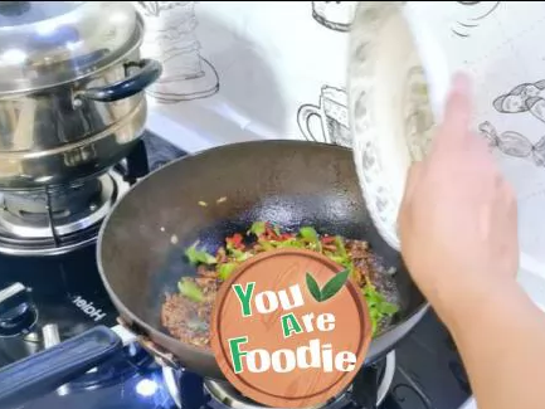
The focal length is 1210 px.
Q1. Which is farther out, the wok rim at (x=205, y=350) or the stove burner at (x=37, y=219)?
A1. the stove burner

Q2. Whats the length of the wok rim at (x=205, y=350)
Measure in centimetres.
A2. 30 centimetres

